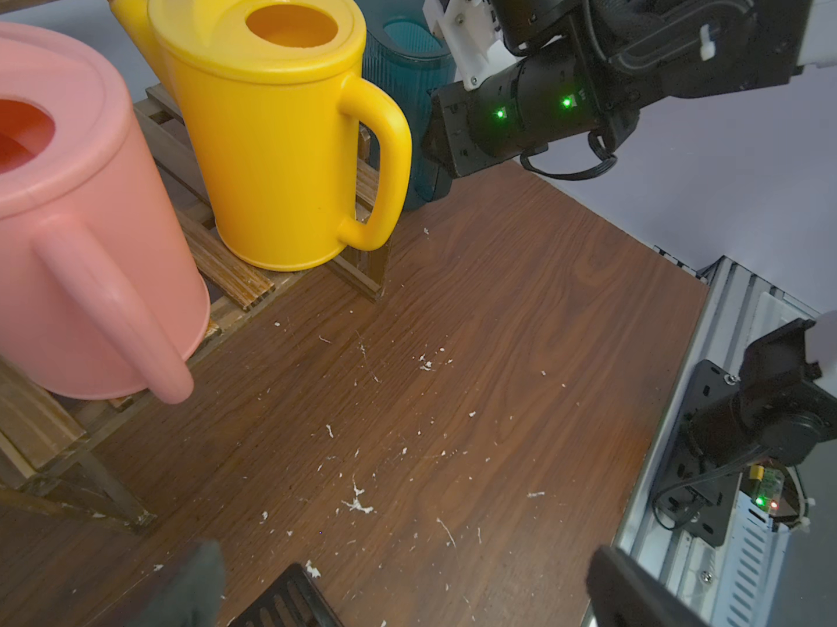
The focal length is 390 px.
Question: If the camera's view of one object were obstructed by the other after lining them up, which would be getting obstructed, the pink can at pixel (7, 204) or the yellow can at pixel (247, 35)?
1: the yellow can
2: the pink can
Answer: 1

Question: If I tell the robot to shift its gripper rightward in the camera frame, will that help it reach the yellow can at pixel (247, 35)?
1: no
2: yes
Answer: 1

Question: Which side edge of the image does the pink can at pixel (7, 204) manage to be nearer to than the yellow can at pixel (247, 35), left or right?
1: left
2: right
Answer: 1

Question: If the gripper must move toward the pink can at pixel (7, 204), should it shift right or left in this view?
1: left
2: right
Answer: 1

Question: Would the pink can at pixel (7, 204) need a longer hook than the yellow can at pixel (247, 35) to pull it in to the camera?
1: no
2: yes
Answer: 1

